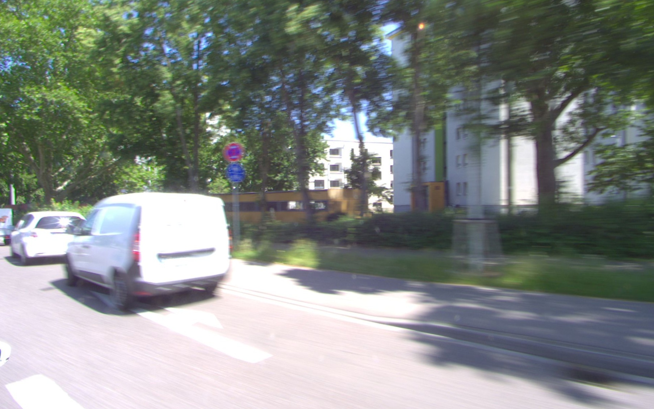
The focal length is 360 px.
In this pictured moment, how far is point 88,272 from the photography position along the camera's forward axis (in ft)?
20.6

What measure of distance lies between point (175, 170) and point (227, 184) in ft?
90.2

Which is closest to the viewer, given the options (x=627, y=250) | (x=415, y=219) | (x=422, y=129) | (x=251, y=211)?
(x=627, y=250)

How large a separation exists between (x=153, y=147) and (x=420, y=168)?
15.7 meters

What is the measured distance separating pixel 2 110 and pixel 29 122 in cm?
155

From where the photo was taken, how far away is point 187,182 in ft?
68.1

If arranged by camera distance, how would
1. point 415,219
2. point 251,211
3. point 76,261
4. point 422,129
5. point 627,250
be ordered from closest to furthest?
point 76,261, point 627,250, point 415,219, point 422,129, point 251,211

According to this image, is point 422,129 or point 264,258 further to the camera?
point 422,129

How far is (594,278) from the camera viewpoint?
230 inches

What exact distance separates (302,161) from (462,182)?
963 inches

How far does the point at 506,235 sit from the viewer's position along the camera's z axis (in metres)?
10.1

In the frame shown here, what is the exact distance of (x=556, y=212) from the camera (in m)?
10.4

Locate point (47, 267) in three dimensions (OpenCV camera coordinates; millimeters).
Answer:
(-7556, 1644, 9555)

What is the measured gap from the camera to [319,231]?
13.4 m

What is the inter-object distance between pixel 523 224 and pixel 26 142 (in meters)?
38.9

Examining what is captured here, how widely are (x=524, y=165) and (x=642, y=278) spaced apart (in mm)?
26820

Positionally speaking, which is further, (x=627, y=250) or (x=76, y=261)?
(x=627, y=250)

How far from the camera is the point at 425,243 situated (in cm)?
1135

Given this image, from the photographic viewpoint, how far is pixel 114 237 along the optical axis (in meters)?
5.55

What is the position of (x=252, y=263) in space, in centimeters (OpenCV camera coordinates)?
(-200, 153, 955)

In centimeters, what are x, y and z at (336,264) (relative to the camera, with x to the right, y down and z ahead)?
(23, 141, 863)

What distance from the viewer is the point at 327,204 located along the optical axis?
17799 millimetres

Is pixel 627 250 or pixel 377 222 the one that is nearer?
pixel 627 250
